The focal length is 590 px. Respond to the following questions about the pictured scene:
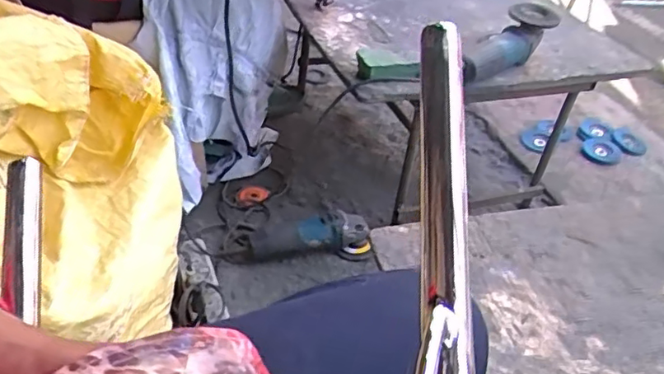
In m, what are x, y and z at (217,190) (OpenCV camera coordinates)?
(-0.271, 0.009, 1.394)

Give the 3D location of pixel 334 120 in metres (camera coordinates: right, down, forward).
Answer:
(0.008, -0.191, 1.703)

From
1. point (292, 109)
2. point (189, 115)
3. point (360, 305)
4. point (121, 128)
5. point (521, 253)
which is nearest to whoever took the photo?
point (360, 305)

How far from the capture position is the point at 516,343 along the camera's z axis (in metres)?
0.57

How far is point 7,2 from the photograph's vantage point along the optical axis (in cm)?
99.6

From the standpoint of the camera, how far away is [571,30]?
1323 millimetres

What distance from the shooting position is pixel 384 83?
3.385ft

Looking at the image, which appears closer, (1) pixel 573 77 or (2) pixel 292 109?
(1) pixel 573 77

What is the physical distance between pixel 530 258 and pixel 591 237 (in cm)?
8.2

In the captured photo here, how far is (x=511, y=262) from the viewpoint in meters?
0.64

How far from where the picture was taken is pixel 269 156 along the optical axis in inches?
58.71

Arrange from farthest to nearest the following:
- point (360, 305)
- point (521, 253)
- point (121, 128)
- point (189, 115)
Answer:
point (189, 115) > point (121, 128) > point (521, 253) > point (360, 305)

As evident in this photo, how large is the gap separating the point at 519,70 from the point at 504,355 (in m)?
0.71

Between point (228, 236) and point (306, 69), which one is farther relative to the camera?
point (306, 69)

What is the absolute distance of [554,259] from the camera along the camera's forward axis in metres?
0.66

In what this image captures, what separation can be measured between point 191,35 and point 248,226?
417mm

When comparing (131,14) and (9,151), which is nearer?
(9,151)

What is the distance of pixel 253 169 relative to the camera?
1.45 meters

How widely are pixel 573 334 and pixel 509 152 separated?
1056 mm

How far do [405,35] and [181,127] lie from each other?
0.51 metres

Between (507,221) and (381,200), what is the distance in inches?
27.41

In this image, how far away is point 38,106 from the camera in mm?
941

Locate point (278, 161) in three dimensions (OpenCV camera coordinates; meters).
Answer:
(-0.136, -0.066, 1.495)
